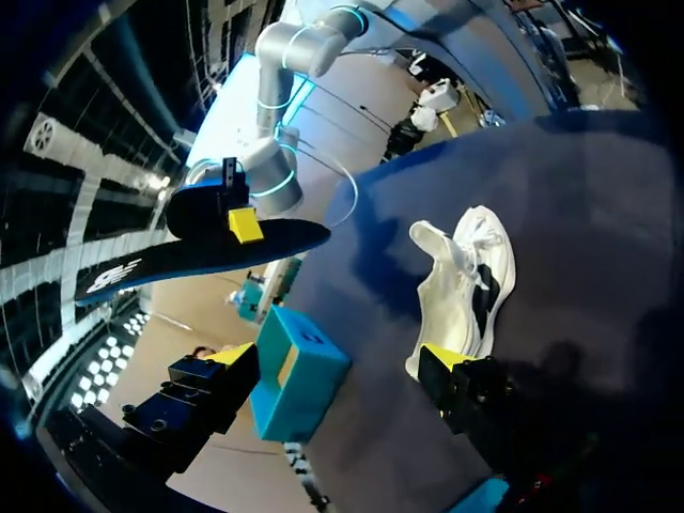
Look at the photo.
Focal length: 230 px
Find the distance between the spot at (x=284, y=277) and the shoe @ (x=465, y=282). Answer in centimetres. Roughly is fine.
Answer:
193 cm.
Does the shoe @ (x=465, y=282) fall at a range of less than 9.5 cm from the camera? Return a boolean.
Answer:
False
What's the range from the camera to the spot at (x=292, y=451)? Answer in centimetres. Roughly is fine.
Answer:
164 cm.
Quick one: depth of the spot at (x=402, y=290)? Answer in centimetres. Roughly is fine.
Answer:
47 cm.
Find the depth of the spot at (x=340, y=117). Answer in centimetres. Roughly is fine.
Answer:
209 cm.
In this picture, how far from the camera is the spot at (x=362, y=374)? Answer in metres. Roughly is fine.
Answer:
0.46 m.
